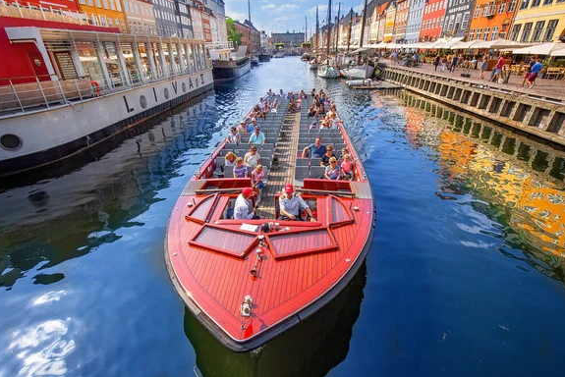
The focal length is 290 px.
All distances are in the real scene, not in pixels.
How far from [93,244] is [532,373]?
1052 cm

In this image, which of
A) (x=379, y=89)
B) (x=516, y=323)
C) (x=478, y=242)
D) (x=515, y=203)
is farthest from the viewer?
(x=379, y=89)

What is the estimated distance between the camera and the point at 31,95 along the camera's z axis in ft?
45.4

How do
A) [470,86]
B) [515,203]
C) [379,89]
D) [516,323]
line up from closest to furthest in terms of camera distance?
[516,323]
[515,203]
[470,86]
[379,89]

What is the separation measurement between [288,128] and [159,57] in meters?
19.7

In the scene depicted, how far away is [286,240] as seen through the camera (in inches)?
224

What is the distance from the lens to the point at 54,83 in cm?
1462

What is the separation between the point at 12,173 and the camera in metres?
13.0

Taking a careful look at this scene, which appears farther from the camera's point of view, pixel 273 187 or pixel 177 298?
pixel 273 187

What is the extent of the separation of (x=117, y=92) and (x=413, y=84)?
1196 inches

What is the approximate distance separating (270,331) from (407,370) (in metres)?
2.76

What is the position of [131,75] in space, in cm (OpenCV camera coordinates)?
(-1165, -873, 2237)

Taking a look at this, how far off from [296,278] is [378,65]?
159 feet

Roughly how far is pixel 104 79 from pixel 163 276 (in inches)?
706

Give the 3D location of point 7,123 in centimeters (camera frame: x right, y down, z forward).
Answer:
(-1197, -284, 1265)

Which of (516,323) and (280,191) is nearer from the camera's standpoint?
(516,323)

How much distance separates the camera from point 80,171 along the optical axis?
45.1 ft

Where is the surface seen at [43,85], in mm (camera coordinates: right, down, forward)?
(-11776, -5058, 14346)

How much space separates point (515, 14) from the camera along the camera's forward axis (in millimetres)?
30431

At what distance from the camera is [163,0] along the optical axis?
174 feet

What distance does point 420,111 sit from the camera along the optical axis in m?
24.8

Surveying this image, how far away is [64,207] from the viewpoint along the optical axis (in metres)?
10.4

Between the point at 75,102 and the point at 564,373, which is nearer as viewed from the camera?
the point at 564,373
